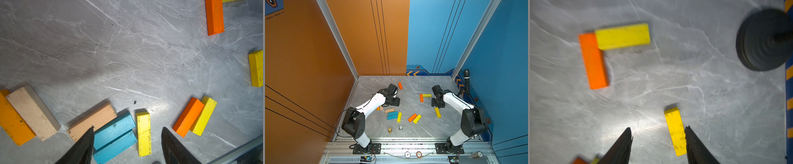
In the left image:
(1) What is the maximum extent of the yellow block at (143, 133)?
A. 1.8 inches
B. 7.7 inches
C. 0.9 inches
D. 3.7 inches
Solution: D
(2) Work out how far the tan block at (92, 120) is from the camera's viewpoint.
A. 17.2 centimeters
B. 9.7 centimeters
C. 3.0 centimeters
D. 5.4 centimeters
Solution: A
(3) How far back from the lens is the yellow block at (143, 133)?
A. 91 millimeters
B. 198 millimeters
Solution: B
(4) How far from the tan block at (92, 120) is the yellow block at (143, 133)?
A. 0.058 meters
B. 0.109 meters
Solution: B
